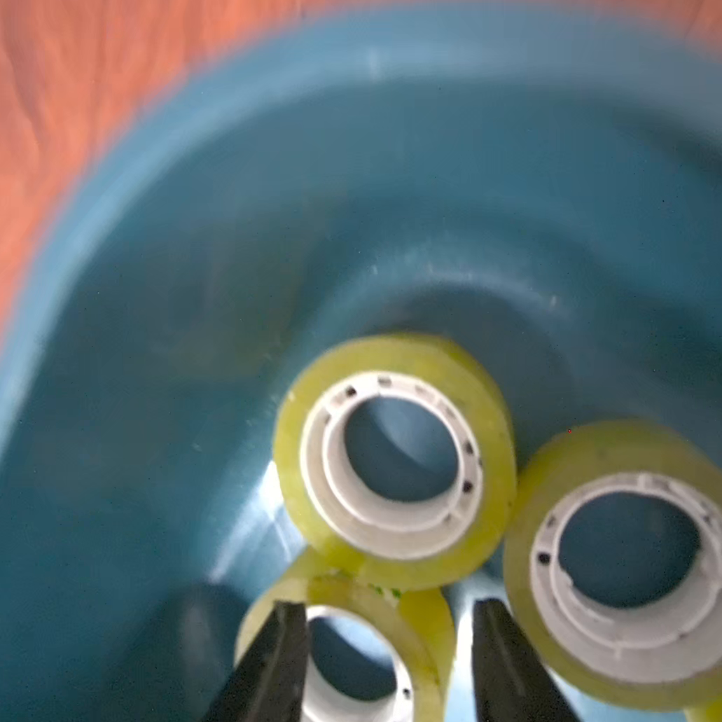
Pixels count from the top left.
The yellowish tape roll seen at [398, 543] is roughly 4.8 centimeters across.
